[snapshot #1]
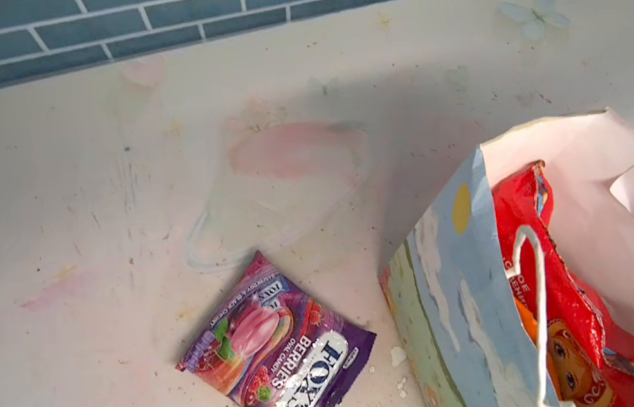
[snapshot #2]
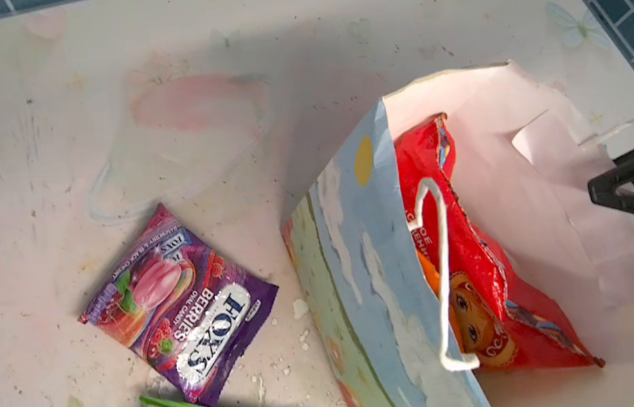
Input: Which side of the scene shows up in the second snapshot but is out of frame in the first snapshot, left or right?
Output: right
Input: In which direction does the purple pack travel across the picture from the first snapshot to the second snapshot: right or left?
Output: left
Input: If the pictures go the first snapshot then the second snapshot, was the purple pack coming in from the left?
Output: no
